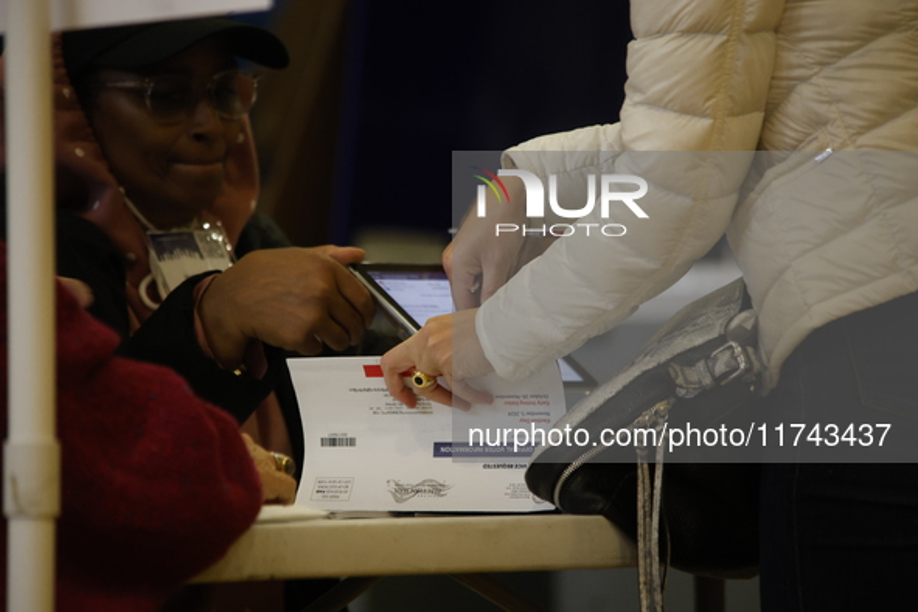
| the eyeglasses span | 0.18 meters |
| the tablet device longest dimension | 0.27 meters |
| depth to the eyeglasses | 1.62 meters |
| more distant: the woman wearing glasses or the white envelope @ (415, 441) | the woman wearing glasses |
